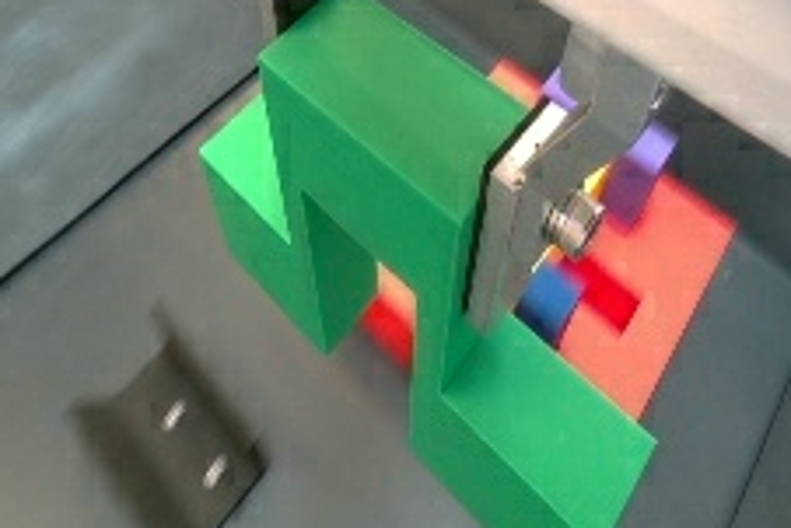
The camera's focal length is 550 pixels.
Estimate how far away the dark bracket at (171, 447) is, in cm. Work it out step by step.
Actual span ≈ 12.1 cm
Opposite edges: (126, 384), (226, 523)
Span in the image = √((226 − 126)² + (523 − 384)²) = 171 px
Distance from the camera = focal length × actual span ÷ span in the image = 550 × 12.1 ÷ 171 = 38.9 cm
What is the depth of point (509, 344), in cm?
16.3
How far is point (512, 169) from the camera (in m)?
0.107
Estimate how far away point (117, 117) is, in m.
0.522
